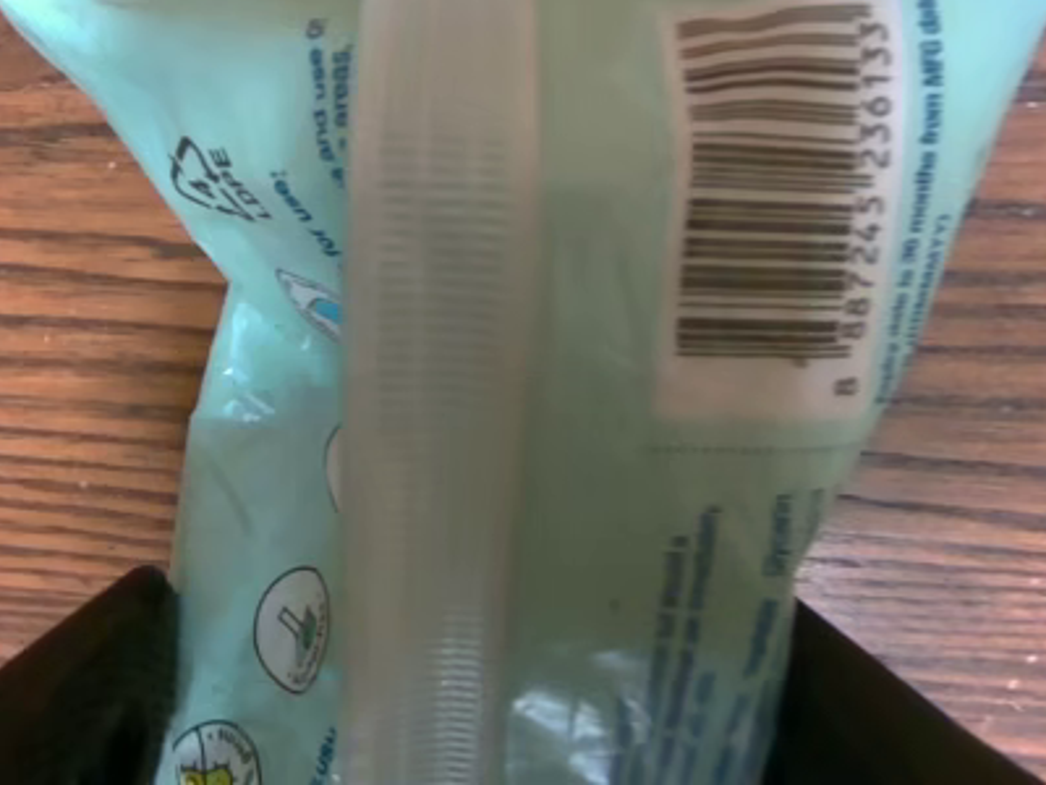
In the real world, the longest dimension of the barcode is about 2.9cm.
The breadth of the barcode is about 1.6cm.
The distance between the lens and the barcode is 6.2cm.
